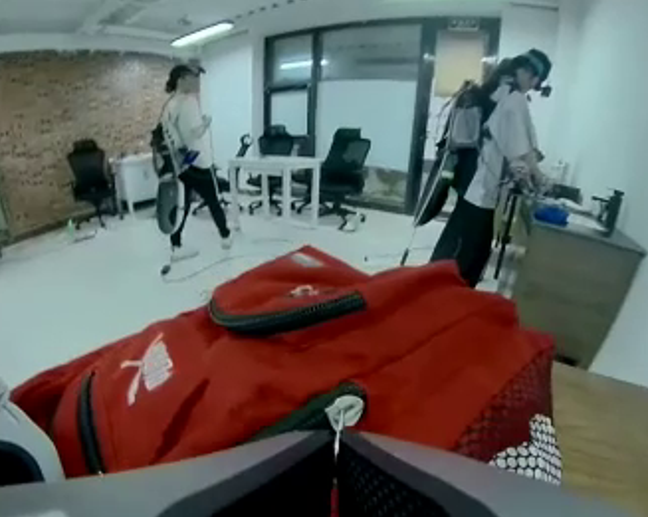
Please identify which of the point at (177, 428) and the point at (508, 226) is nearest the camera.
Should be the point at (177, 428).
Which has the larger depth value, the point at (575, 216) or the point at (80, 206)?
It would be the point at (80, 206).
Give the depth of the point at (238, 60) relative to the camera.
Looks like 439 cm.
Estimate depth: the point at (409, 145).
About 380 cm.
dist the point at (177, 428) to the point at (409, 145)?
418 cm or so.
